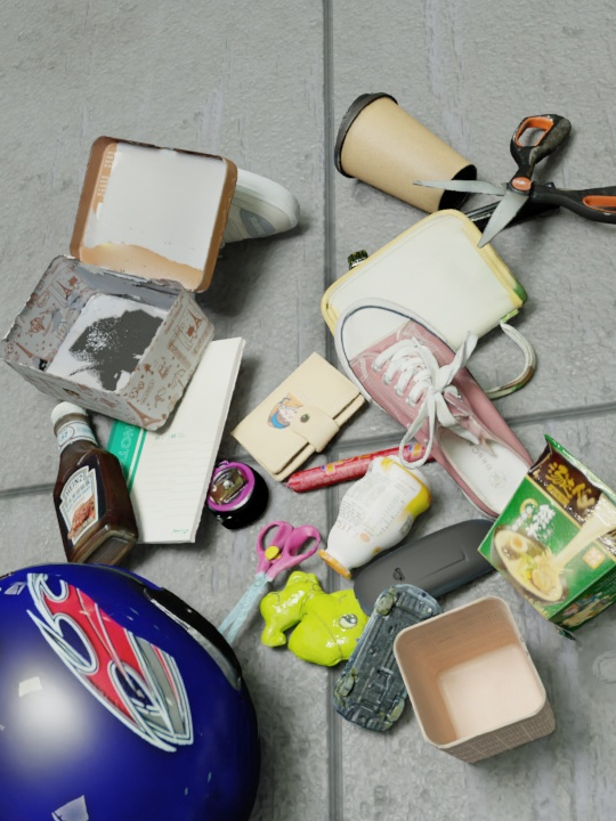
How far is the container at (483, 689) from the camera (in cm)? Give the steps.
Opposite edges: (446, 611), (499, 754)
Physical size across the view ≈ 11.3 cm
Apparent size = sqrt((499 - 446)^2 + (754 - 611)^2) = 153 px
Focal length ≈ 1050 px
Depth = focal length * physical size / apparent size = 1050 * 11.3 / 153 = 77.5 cm
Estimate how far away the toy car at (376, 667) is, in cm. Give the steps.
Opposite edges: (420, 588), (357, 725)
Physical size across the view ≈ 12.1 cm
Apparent size = sqrt((420 - 357)^2 + (725 - 588)^2) = 151 px
Depth = focal length * physical size / apparent size = 1050 * 12.1 / 151 = 84.1 cm
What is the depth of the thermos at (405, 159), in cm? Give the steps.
Opposite edges: (342, 118), (476, 177)
Physical size across the view ≈ 14.7 cm
Apparent size = sqrt((476 - 342)^2 + (177 - 118)^2) = 146 px
Depth = focal length * physical size / apparent size = 1050 * 14.7 / 146 = 105.7 cm
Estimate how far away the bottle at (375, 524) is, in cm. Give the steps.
Opposite edges: (415, 467), (334, 570)
Physical size across the view ≈ 11.2 cm
Apparent size = sqrt((415 - 334)^2 + (570 - 467)^2) = 131 px
Depth = focal length * physical size / apparent size = 1050 * 11.2 / 131 = 89.8 cm
